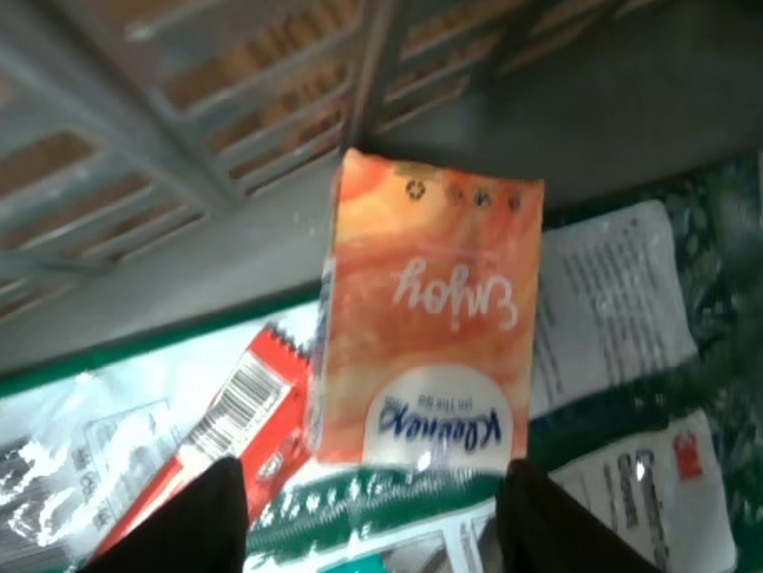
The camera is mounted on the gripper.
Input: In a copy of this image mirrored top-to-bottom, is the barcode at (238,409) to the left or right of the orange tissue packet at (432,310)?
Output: Left
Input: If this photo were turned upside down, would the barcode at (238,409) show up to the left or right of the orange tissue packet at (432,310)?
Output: Right
